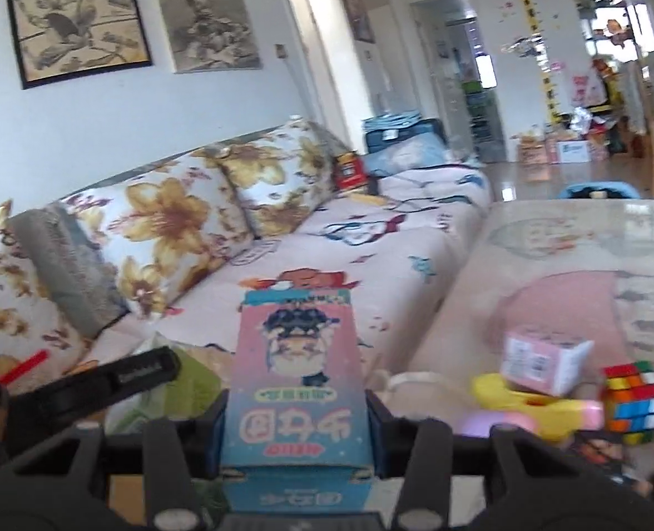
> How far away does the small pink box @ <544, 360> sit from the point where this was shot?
roughly 11.7 inches
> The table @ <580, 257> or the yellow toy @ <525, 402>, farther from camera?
the table
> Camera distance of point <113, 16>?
roughly 42.5 inches
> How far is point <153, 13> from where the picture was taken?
roughly 48.3 inches
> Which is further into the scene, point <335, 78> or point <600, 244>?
point <335, 78>
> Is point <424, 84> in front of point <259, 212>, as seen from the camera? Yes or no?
no
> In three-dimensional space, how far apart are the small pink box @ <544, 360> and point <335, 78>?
roughly 110.7 inches
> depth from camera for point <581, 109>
roughly 118.4 inches
